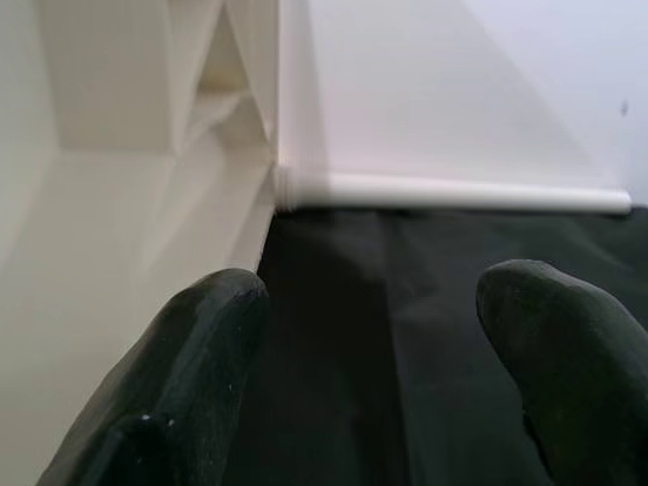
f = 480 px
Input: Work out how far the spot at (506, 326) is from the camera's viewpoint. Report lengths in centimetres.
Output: 9.0cm
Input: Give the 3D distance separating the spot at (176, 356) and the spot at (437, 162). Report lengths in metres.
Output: 0.481m
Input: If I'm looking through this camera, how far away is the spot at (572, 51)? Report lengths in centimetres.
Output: 46.9cm
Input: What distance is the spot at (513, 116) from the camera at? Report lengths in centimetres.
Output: 49.4cm
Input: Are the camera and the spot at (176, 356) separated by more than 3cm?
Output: yep
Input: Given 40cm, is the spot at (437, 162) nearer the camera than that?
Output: nope
